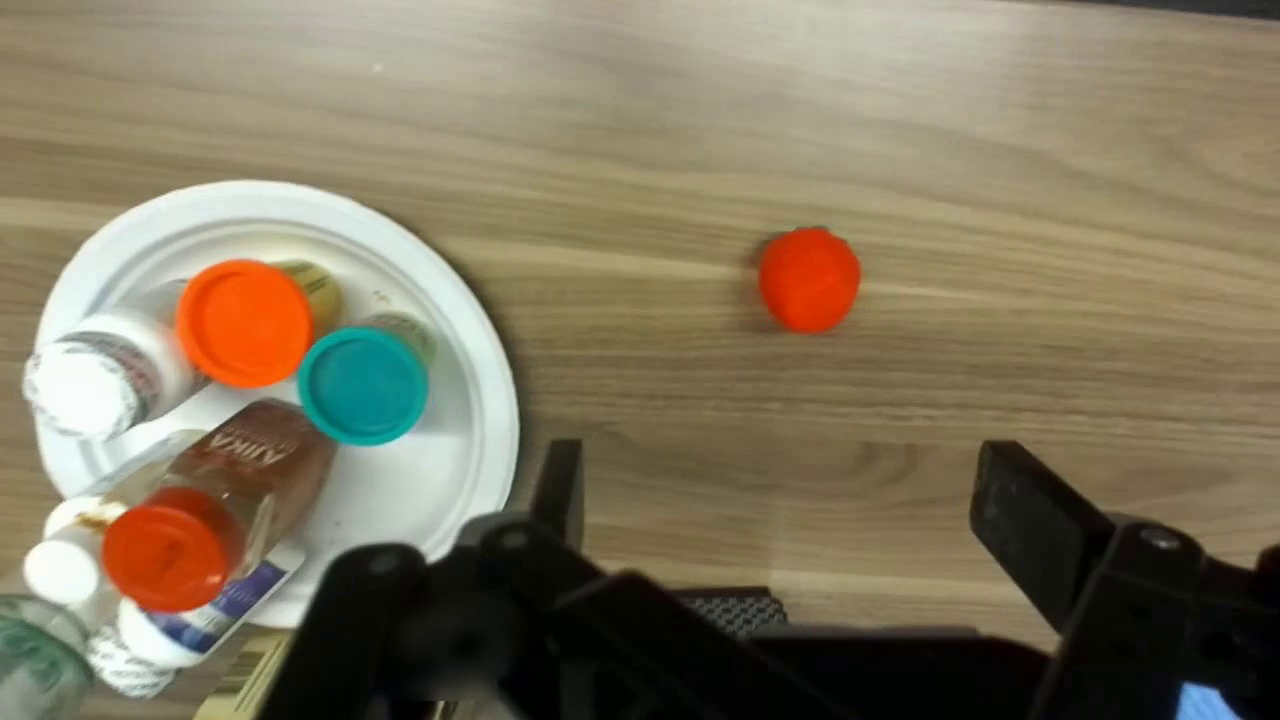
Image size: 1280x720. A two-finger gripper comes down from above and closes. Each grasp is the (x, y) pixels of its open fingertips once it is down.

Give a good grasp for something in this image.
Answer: [[758, 331], [847, 215]]

